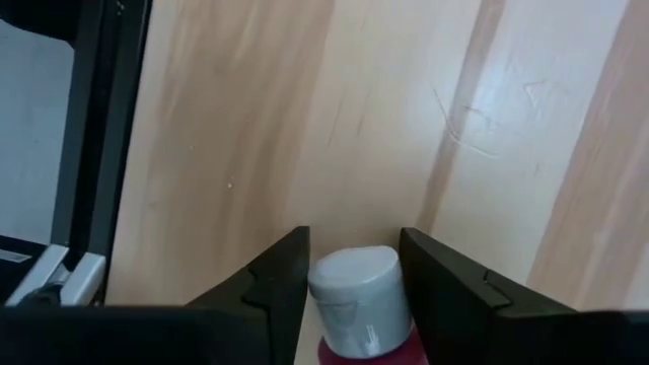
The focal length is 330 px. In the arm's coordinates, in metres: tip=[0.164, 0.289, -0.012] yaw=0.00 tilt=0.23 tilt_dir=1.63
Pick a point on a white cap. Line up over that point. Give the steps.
White cap: at (355, 295)
Spot straight below the gripper: (356, 240)
Gap right in the image ~ -0.003 m
Gap up in the image ~ -0.006 m
Image right, in the arm's axes = (cos(yaw), sin(yaw)) = (cos(0.00), sin(0.00)) = (1.000, 0.000)
Image up, in the arm's axes = (-sin(yaw), cos(yaw)) = (0.000, 1.000)
Move = gap right * image right + gap up * image up = -0.003 * (1.000, 0.000) + (-0.006) * (0.000, 1.000) = (-0.003, -0.006) m
Target = tip + move = (0.164, 0.289) + (-0.003, -0.006) = (0.161, 0.283) m
Length of the move = sqrt((-0.003)**2 + (-0.006)**2) = 0.007 m
Already lined up (within 0.02 m)? 0.007 < 0.02, so yes
